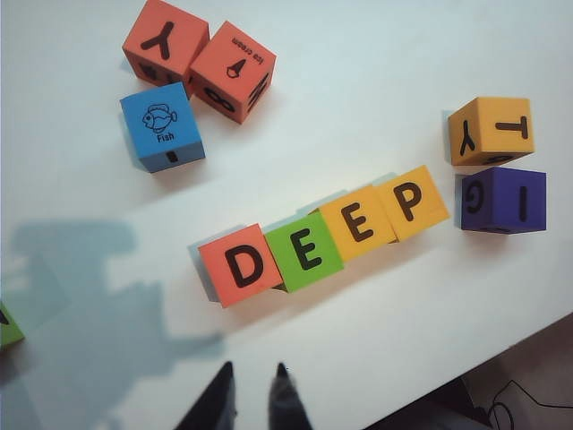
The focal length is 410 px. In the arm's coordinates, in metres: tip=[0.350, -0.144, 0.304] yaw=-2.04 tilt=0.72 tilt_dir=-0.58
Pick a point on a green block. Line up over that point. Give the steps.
Green block: pixel (303, 248)
Spot straight below the gripper: (250, 320)
Error right in the picture ≈ 0.038 m
Error up in the picture ≈ 0.058 m
Picture right, in the arm's axes = (cos(yaw), sin(yaw)) = (cos(-2.04), sin(-2.04)) = (-0.452, -0.892)
Picture up, in the arm's axes = (-sin(yaw), cos(yaw)) = (0.892, -0.452)
Move = error right × picture right + error up × picture up = 0.038 × (-0.452, -0.892) + 0.058 × (0.892, -0.452) = (0.035, -0.060) m
Goal = tip + move = (0.350, -0.144) + (0.035, -0.060) = (0.385, -0.204) m
Distance to move = √(0.035² + (-0.060)²) = 0.069 m
Lined up already (within 0.02 m)? 0.069 ≥ 0.02, so no
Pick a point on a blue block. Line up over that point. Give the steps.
Blue block: pixel (159, 118)
Spot straight below the gripper: (250, 320)
Error right in the picture ≈ -0.079 m
Error up in the picture ≈ 0.153 m
Picture right, in the arm's axes = (cos(yaw), sin(yaw)) = (cos(-2.04), sin(-2.04)) = (-0.452, -0.892)
Picture up, in the arm's axes = (-sin(yaw), cos(yaw)) = (0.892, -0.452)
Move = error right × picture right + error up × picture up = -0.079 × (-0.452, -0.892) + 0.153 × (0.892, -0.452) = (0.172, 0.001) m
Goal = tip + move = (0.350, -0.144) + (0.172, 0.001) = (0.522, -0.143) m
Distance to move = √(0.172² + 0.001²) = 0.172 m
Lined up already (within 0.02 m)? 0.172 ≥ 0.02, so no
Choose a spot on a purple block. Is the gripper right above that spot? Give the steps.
Purple block: pixel (504, 202)
Spot straight below the gripper: (250, 320)
Error right in the picture ≈ 0.211 m
Error up in the picture ≈ 0.106 m
Picture right, in the arm's axes = (cos(yaw), sin(yaw)) = (cos(-2.04), sin(-2.04)) = (-0.452, -0.892)
Picture up, in the arm's axes = (-sin(yaw), cos(yaw)) = (0.892, -0.452)
Move = error right × picture right + error up × picture up = 0.211 × (-0.452, -0.892) + 0.106 × (0.892, -0.452) = (-0.001, -0.236) m
Goal = tip + move = (0.350, -0.144) + (-0.001, -0.236) = (0.349, -0.380) m
Distance to move = √((-0.001)² + (-0.236)²) = 0.236 m
Lined up (within 0.02 m)? 0.236 ≥ 0.02, so no
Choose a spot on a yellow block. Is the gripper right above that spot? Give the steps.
Yellow block: pixel (490, 129)
Spot straight below the gripper: (250, 320)
Error right in the picture ≈ 0.200 m
Error up in the picture ≈ 0.170 m
Picture right, in the arm's axes = (cos(yaw), sin(yaw)) = (cos(-2.04), sin(-2.04)) = (-0.452, -0.892)
Picture up, in the arm's axes = (-sin(yaw), cos(yaw)) = (0.892, -0.452)
Move = error right × picture right + error up × picture up = 0.200 × (-0.452, -0.892) + 0.170 × (0.892, -0.452) = (0.061, -0.255) m
Goal = tip + move = (0.350, -0.144) + (0.061, -0.255) = (0.411, -0.399) m
Distance to move = √(0.061² + (-0.255)²) = 0.262 m
Lined up (within 0.02 m)? 0.262 ≥ 0.02, so no
